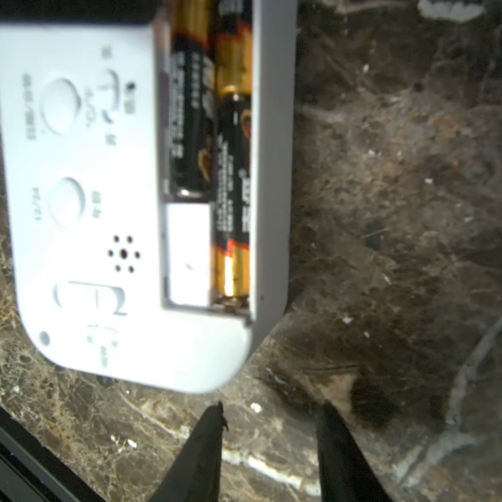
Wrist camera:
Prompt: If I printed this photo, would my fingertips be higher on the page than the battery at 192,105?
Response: No.

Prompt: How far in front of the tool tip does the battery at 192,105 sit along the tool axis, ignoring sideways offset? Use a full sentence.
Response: Counting only the direction the gripper points, the battery at 192,105 is ahead of the jaw tips by 0.8 centimeters.

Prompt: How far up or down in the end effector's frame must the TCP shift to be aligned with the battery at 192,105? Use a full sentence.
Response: The gripper's vertical error to the battery at 192,105, expressed in its own frame, is 8.8 centimeters up.

